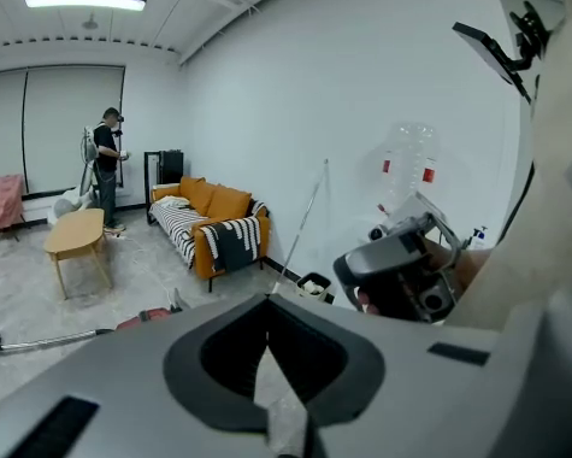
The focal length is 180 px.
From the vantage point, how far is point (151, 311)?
2.113ft

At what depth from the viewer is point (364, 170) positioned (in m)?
1.068

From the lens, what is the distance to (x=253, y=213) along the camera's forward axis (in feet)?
5.252

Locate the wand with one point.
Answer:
[53, 339]

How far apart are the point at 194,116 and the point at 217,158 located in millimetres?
1034

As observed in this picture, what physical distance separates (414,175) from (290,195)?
0.929 meters

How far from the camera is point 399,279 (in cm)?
15.2

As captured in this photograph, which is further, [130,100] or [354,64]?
[130,100]

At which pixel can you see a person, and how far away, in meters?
[108, 160], 1.568 meters

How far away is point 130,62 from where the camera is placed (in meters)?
1.593

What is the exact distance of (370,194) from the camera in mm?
1082

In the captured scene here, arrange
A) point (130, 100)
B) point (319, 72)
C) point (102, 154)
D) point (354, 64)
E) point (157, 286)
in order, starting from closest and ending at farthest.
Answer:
point (354, 64) < point (319, 72) < point (157, 286) < point (102, 154) < point (130, 100)

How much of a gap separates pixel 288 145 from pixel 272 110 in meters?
0.371

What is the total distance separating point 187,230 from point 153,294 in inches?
23.59

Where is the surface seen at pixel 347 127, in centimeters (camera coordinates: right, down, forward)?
(41.0, -64.2, 105.1)

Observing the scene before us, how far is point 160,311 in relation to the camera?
65.8 cm

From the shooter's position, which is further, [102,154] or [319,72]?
[102,154]

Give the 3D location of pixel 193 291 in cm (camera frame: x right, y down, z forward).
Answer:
(-74.2, 52.6, 135.6)

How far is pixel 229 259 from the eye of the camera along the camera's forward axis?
1.321m
